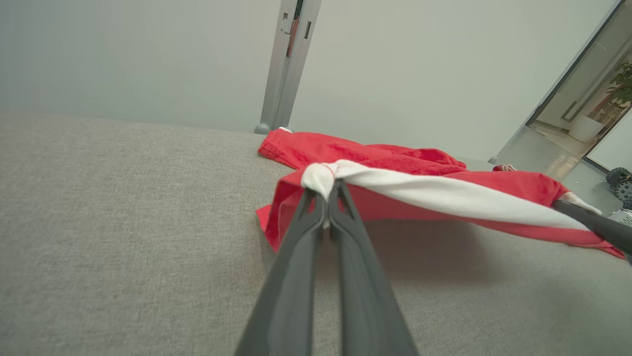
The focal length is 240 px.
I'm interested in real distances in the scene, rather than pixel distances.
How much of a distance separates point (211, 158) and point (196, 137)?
6.1 centimetres

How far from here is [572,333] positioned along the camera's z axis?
21.2 centimetres

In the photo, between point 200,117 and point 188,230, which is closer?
point 188,230

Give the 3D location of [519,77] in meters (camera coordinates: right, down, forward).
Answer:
(0.696, -0.315, 0.801)

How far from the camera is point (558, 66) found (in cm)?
81.8

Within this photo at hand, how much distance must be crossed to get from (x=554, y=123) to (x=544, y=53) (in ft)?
14.115

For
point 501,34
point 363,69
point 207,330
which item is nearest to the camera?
point 207,330

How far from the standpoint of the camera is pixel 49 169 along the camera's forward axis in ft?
0.616

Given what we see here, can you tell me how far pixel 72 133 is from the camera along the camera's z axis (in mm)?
236

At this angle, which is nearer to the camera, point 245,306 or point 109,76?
point 245,306

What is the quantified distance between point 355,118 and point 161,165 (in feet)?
1.886

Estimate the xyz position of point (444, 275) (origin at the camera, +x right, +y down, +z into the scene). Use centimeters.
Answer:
(11.8, 9.8, 21.9)

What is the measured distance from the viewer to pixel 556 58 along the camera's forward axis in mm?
791

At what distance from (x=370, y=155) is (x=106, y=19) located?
1.761 ft

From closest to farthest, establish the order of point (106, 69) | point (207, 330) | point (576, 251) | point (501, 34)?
point (207, 330), point (576, 251), point (106, 69), point (501, 34)

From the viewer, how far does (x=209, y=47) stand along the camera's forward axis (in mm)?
500

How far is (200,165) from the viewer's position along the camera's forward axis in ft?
0.799

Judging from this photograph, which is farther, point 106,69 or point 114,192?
point 106,69

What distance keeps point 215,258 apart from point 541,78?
116.8cm

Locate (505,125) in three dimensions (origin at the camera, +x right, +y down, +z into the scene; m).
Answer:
(0.750, -0.175, 0.937)

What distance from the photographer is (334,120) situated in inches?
27.55

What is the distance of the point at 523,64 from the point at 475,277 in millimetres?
883

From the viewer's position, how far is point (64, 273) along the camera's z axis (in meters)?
0.134
